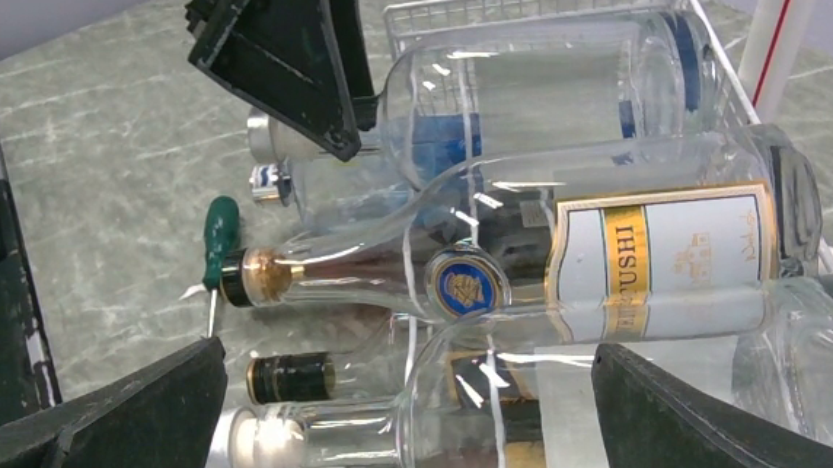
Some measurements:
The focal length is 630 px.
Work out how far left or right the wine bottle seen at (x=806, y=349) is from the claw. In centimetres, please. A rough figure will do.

13 cm to the right

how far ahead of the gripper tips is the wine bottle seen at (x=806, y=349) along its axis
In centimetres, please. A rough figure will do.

3 cm

